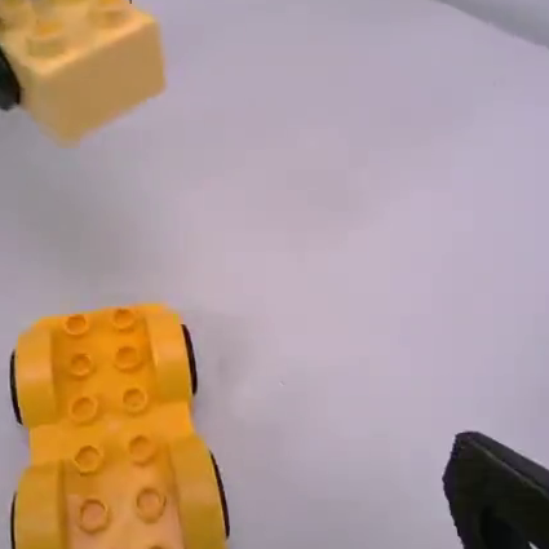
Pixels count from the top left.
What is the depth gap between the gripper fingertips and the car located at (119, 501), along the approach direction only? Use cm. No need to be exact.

3 centimeters

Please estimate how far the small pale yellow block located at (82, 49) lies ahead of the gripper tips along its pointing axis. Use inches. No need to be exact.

2 inches

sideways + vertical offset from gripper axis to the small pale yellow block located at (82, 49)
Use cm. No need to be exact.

3 centimeters to the left, 7 centimeters up

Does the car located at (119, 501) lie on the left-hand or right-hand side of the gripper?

Left

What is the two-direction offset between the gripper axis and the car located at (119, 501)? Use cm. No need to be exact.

3 centimeters to the left, 5 centimeters down

